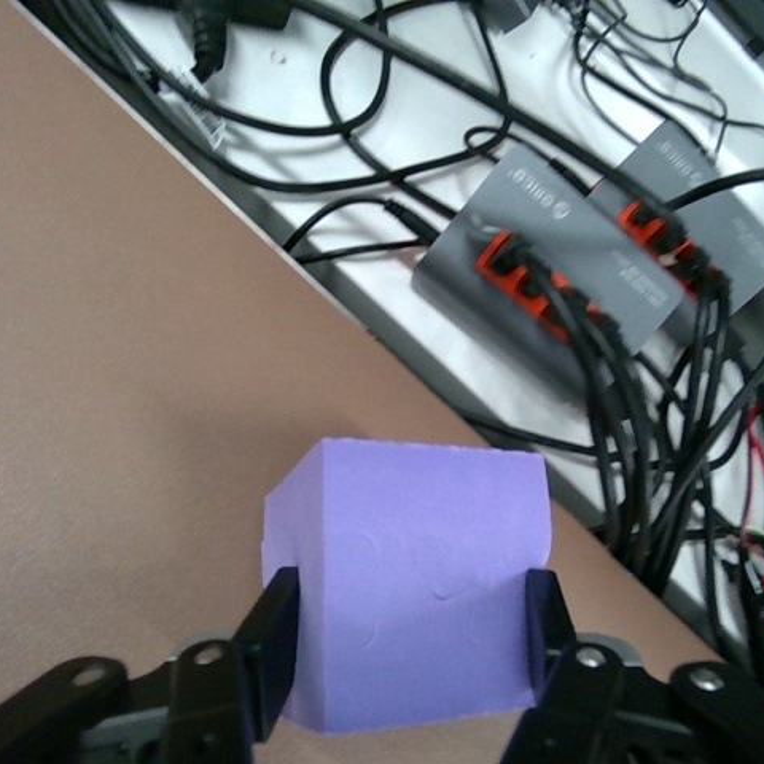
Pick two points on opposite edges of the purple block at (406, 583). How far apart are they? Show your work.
True span ≈ 6.0 cm
Edges: (406, 444), (406, 723)
Span in pixels = 723 - 444 = 279 px
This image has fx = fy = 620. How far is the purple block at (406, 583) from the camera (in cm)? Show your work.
Distance from the camera = focal length · true span / span in pixels = 620 · 6.0 / 279 = 13.3 cm
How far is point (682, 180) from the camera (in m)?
0.291
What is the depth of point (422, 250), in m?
0.272
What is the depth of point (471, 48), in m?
0.347
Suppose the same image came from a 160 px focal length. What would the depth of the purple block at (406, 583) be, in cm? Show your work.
Distance from the camera = focal length · true span / span in pixels = 160 · 6.0 / 279 = 3.4 cm
